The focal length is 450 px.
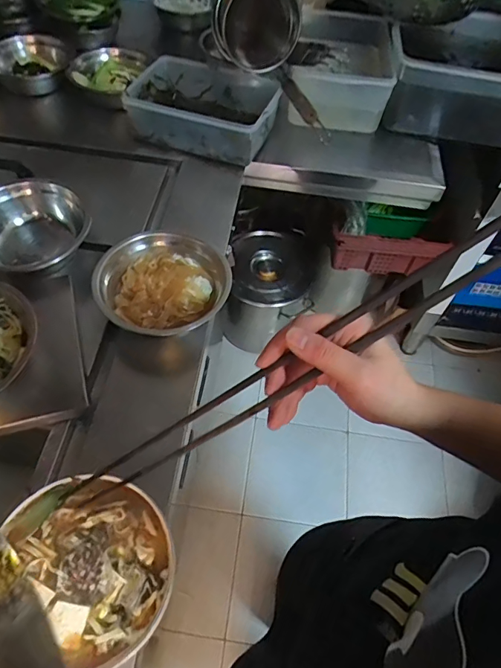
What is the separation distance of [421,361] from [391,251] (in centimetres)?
50.2

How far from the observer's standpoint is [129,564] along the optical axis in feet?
1.429

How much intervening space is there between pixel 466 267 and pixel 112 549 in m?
1.205

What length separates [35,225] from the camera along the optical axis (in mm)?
757

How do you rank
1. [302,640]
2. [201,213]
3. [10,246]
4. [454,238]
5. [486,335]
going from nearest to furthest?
1. [302,640]
2. [10,246]
3. [201,213]
4. [454,238]
5. [486,335]

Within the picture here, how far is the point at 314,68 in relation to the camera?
79.5cm

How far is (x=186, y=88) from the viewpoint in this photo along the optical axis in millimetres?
931

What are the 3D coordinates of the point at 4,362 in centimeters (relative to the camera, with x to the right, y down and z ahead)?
(-31.2, 3.6, 57.7)

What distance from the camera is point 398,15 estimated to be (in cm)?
91.0

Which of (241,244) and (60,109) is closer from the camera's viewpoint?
(60,109)

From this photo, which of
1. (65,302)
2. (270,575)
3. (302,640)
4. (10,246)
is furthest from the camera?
(270,575)

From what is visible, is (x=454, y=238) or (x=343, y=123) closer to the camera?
(x=343, y=123)

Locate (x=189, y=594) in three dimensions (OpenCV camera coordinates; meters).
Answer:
(-0.154, 0.652, 1.136)

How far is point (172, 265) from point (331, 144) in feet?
1.292

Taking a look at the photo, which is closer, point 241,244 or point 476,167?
point 476,167

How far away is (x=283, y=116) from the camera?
94.4 centimetres

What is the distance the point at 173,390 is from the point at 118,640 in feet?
1.046

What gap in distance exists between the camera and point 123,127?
37.13 inches

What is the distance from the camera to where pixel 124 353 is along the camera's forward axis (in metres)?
0.671

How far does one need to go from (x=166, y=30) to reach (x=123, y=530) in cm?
123.2

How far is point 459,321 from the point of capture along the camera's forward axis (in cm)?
141.5

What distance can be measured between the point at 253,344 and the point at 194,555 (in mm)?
679

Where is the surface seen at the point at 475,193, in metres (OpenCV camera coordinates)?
(0.519, -0.323, 1.046)
